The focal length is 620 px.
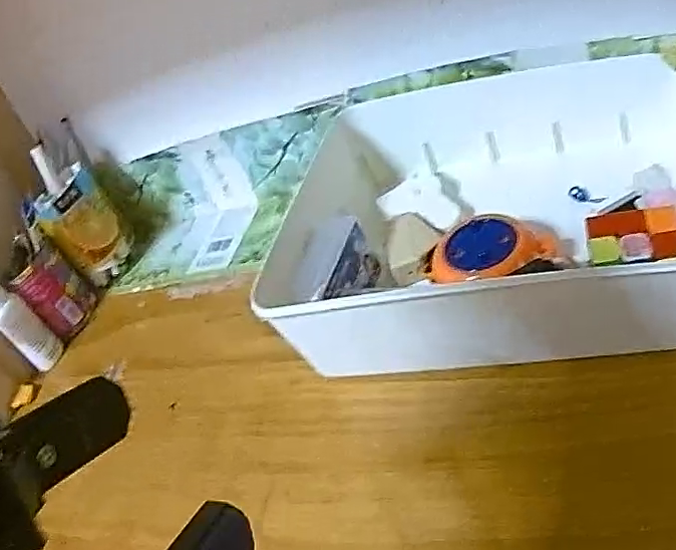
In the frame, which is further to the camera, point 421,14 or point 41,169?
point 41,169

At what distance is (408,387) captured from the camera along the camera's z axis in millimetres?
411

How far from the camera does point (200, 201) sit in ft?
2.299

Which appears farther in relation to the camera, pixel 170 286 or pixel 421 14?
pixel 170 286

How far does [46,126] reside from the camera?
67.8cm

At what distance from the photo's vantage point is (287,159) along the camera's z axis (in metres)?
0.624

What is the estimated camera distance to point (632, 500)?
11.32 inches

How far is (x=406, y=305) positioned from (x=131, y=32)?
414mm

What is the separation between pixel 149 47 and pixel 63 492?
414 millimetres

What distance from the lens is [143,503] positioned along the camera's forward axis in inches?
17.65

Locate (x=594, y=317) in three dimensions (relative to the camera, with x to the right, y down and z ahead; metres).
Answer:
(0.144, 0.023, 0.327)

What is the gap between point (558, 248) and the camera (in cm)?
42.1

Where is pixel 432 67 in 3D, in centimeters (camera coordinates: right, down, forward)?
(7.3, -17.7, 50.6)

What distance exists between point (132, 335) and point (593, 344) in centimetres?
45.1

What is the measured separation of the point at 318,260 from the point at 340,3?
0.717 ft

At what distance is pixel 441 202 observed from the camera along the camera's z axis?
0.527 meters

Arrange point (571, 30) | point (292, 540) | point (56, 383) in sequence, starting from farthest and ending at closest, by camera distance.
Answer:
point (56, 383) → point (571, 30) → point (292, 540)

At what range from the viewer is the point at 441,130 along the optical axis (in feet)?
1.762

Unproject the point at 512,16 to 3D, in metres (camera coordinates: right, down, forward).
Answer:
(0.127, -0.208, 0.451)

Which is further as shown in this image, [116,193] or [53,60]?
[116,193]

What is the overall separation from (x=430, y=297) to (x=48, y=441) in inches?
9.69

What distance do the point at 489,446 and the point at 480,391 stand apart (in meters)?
0.041

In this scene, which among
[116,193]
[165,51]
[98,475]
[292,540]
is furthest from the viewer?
[116,193]
